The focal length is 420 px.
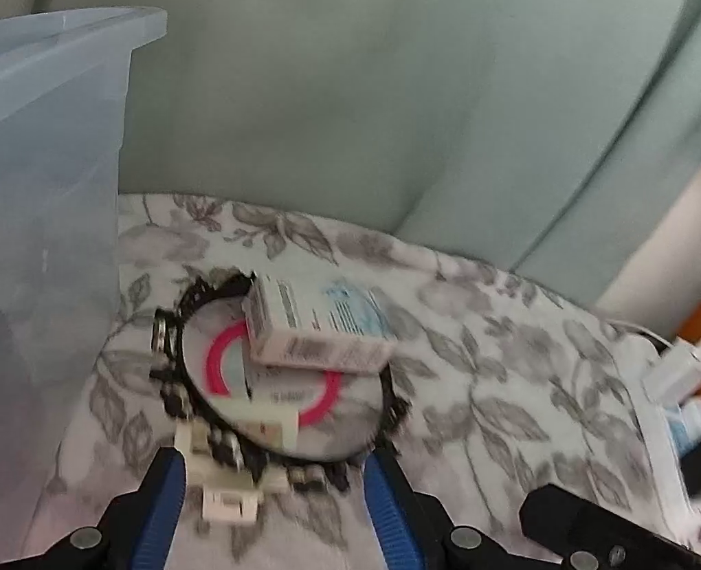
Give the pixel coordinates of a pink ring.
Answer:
(326,403)

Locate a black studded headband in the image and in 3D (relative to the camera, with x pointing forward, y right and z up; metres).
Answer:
(174, 400), at (0.147, -0.066, -0.043)

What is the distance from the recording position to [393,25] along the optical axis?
215 millimetres

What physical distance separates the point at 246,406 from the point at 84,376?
8.6cm

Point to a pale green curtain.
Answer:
[343,84]

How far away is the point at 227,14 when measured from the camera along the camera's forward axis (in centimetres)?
20.2

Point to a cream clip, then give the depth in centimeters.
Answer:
(229,489), 14.2 centimeters

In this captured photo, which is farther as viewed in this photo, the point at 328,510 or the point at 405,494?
the point at 328,510

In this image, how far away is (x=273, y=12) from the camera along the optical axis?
20.4cm

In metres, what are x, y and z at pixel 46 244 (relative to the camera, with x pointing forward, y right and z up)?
(0.109, -0.095, 0.017)

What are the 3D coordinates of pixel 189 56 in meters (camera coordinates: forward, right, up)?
(0.219, -0.089, 0.144)

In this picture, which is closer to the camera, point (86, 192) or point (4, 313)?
point (4, 313)

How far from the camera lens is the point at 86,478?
141 millimetres

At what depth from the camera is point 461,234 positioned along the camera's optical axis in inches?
12.47

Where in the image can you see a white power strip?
(686, 428)

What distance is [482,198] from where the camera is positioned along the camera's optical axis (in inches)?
11.31

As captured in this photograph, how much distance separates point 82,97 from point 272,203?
0.211 m

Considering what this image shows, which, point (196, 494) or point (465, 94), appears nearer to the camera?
point (196, 494)

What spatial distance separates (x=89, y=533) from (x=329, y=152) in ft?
0.856

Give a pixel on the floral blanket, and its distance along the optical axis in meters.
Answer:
(480, 359), 0.274 meters

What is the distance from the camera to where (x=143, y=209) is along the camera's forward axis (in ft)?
0.940

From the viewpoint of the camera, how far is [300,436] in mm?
192

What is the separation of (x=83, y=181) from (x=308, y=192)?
190 millimetres
